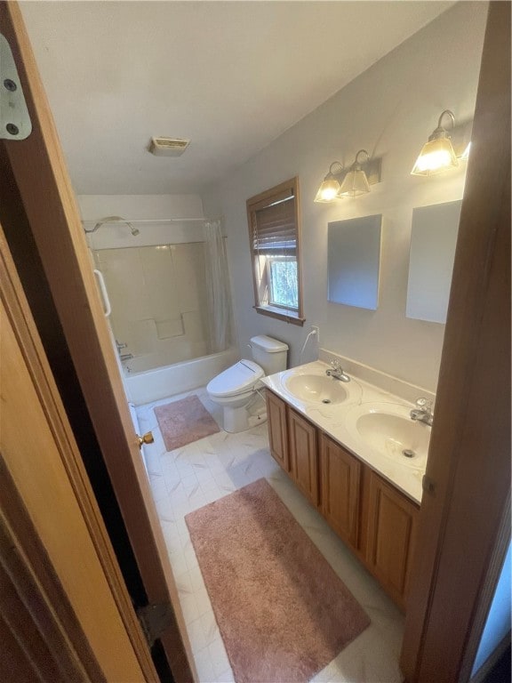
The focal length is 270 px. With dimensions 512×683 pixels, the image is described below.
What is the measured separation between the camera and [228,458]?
6.99 ft

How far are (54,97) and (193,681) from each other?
2281mm

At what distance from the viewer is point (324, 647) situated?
3.60 ft

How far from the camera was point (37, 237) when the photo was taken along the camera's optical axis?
40 cm

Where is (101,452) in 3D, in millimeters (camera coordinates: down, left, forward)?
(216, 301, 526)

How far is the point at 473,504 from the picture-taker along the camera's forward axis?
62 centimetres

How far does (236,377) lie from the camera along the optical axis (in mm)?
2340

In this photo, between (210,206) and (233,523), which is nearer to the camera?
(233,523)

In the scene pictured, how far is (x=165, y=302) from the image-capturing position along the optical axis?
3.44 meters

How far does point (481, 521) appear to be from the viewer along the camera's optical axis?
0.61 metres

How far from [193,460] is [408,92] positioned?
8.17 feet

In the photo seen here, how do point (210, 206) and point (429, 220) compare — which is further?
point (210, 206)

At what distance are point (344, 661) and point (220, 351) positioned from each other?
2.77 meters

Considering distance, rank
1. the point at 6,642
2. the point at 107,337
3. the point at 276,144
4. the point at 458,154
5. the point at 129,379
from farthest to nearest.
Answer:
1. the point at 129,379
2. the point at 276,144
3. the point at 458,154
4. the point at 107,337
5. the point at 6,642

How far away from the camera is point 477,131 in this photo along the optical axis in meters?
0.49

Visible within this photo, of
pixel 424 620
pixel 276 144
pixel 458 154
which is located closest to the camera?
pixel 424 620

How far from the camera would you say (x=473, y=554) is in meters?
0.64

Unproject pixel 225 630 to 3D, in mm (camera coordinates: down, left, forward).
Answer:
(1262, 134, 1175)

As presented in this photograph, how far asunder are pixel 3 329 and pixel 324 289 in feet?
5.43

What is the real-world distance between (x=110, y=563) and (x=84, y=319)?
433 mm

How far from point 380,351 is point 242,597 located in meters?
1.39

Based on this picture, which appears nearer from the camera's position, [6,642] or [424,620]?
[6,642]

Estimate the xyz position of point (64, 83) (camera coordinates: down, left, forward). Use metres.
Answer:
(-1.08, 0.80, 1.12)
